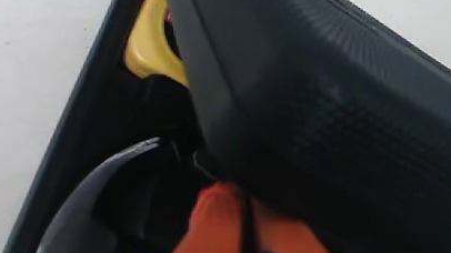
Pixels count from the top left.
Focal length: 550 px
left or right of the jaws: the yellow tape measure Left.
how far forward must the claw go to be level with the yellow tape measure Roughly 12.6 centimetres.
